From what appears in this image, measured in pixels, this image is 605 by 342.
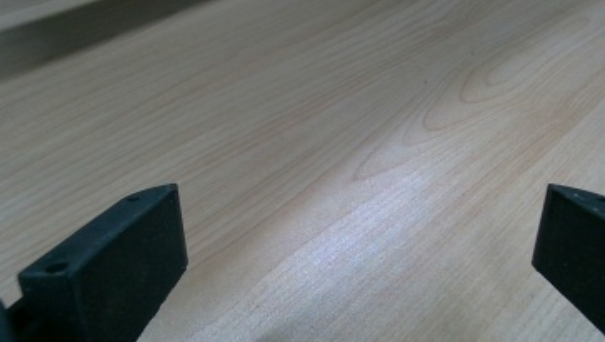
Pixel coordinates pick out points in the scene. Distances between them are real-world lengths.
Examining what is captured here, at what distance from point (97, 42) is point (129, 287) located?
0.840 feet

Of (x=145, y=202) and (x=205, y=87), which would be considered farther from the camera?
(x=205, y=87)

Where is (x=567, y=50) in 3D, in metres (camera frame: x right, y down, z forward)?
(0.163, -0.074, 0.213)

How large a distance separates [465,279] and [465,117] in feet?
0.30

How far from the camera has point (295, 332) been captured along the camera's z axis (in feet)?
0.38

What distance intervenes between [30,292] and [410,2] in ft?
0.95

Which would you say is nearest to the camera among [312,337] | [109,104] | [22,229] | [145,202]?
[145,202]

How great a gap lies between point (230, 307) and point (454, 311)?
75mm

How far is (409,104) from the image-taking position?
0.629 ft

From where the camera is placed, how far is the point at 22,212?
0.16m

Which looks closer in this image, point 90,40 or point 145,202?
point 145,202

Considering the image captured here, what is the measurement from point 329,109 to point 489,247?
10.5 cm

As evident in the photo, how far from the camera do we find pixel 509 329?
0.11 m

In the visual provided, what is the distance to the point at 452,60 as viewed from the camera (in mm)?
216

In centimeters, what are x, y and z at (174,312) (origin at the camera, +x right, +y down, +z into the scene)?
(-4.4, 4.9, 12.6)

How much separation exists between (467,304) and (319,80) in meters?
0.14

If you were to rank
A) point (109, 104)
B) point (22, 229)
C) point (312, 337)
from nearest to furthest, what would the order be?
point (312, 337)
point (22, 229)
point (109, 104)

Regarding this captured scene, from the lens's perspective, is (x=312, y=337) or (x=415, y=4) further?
(x=415, y=4)

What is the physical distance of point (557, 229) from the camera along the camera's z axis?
3.07 inches

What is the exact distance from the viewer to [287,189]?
0.16 meters

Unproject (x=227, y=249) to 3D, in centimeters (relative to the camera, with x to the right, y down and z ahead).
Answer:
(-2.9, 3.0, 14.1)

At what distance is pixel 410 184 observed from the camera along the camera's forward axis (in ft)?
0.51

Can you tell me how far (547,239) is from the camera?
0.08m
